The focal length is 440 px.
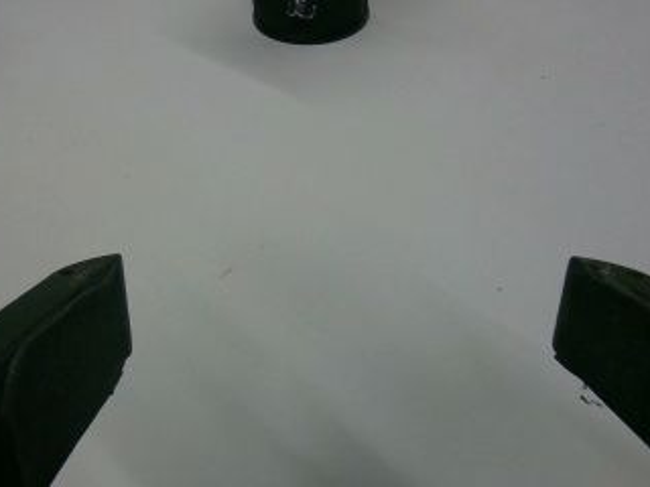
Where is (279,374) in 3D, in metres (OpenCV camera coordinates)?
(-0.016, 0.047, 0.156)

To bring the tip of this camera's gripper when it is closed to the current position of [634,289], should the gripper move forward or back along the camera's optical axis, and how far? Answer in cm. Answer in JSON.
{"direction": "back", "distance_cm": 3.5}

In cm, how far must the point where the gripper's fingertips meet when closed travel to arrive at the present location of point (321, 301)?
6.4

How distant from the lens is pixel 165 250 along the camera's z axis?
0.620 feet

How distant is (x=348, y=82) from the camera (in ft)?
0.874

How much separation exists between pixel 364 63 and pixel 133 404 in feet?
0.759

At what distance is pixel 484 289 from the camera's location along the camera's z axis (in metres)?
0.178

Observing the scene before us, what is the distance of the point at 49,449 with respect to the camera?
6.1 centimetres

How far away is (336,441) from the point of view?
0.143 metres

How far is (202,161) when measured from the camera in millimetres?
224

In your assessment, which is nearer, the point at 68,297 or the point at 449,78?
the point at 68,297

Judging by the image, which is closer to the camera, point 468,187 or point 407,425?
point 407,425

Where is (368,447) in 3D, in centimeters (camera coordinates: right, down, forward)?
(1.4, 6.5, 14.2)

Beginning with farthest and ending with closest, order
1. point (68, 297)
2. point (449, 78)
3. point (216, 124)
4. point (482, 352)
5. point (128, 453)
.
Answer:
point (449, 78) → point (216, 124) → point (482, 352) → point (128, 453) → point (68, 297)

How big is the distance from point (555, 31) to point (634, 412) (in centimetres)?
29.6

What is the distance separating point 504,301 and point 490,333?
0.053ft

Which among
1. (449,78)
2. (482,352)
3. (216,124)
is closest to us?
(482,352)

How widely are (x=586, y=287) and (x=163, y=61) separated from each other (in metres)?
0.280

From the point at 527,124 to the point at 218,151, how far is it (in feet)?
0.541

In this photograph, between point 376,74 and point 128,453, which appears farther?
point 376,74

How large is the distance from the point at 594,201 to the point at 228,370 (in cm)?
17.7

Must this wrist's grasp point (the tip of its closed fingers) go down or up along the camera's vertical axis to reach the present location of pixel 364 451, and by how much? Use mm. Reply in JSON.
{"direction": "down", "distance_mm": 60}

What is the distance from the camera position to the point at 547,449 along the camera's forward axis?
143 millimetres

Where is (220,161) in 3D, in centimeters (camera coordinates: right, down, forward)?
(-5.4, -4.2, 22.4)

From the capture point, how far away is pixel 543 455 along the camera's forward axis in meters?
0.141

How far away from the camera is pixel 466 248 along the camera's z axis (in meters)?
0.191

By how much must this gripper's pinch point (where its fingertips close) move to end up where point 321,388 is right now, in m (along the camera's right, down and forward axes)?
(-0.005, 0.044, 0.041)
